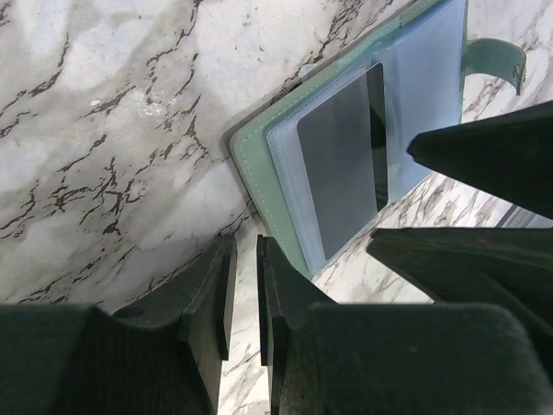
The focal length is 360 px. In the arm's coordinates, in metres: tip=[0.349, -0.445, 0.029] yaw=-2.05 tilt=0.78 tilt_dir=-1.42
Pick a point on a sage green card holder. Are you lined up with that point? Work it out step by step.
Sage green card holder: at (496, 58)
Going straight down, the gripper lands at: (234, 236)
Offset right in the picture ≈ 0.164 m
Offset up in the picture ≈ 0.066 m
Picture right, in the arm's axes = (cos(yaw), sin(yaw)) = (cos(-2.05), sin(-2.05)) = (-0.461, -0.887)
Picture up, in the arm's axes = (-sin(yaw), cos(yaw)) = (0.887, -0.461)
Move = offset right * picture right + offset up * picture up = 0.164 * (-0.461, -0.887) + 0.066 * (0.887, -0.461) = (-0.017, -0.176) m
Goal = tip + move = (0.349, -0.445) + (-0.017, -0.176) = (0.332, -0.621) m
Distance to move = sqrt((-0.017)^2 + (-0.176)^2) = 0.177 m
Lined up (within 0.02 m)? 0.177 >= 0.02, so no
